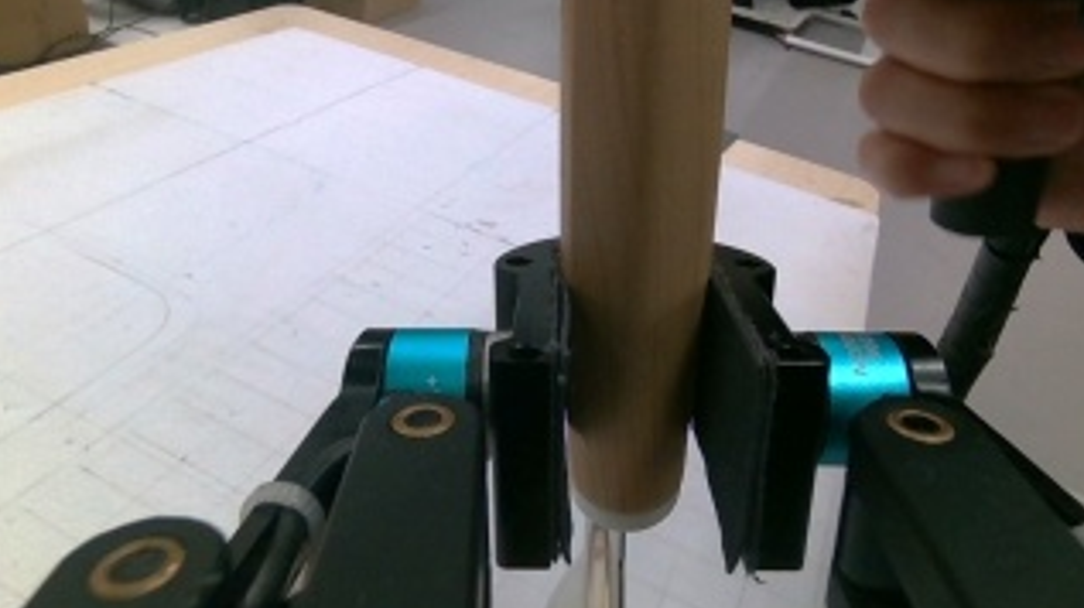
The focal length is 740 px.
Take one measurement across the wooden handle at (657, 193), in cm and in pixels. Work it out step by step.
Physical size ≈ 1.9 cm
Opposite edges: (564, 190), (717, 196)
Size in the image = √((717 - 564)² + (196 - 190)²) = 153 px
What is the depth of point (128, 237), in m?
0.355
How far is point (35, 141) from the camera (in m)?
0.415
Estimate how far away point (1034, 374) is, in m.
1.335
